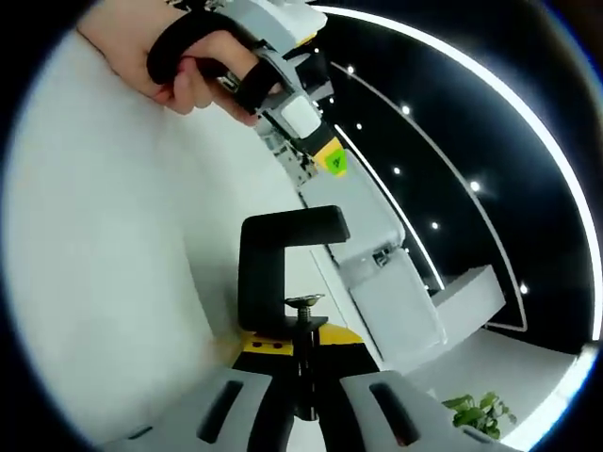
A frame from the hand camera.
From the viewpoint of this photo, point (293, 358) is 7.1 cm away.
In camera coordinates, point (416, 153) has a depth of 325.3 cm.
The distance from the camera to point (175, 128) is 13.5 cm.
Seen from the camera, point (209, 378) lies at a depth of 6.1 cm.
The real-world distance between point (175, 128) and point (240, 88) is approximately 8.0 cm.
